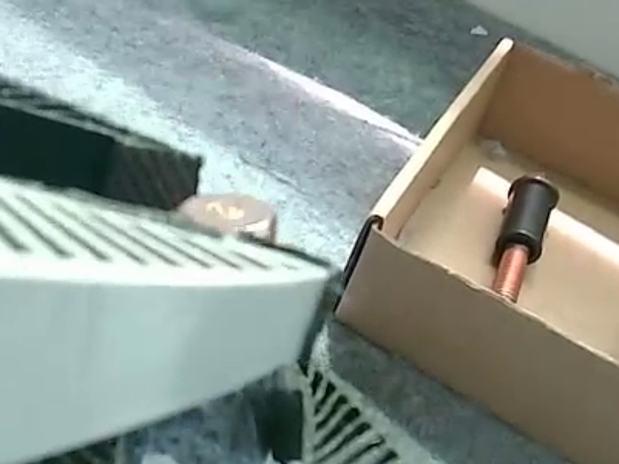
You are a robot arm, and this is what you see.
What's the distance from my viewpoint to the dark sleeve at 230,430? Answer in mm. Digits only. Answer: 103
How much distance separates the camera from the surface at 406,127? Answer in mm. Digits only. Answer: 345
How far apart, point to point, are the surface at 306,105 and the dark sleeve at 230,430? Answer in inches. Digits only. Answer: 10.0
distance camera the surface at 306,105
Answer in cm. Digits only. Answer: 33.9
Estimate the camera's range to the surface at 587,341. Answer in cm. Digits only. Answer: 27.3
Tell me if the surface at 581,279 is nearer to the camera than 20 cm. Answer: No
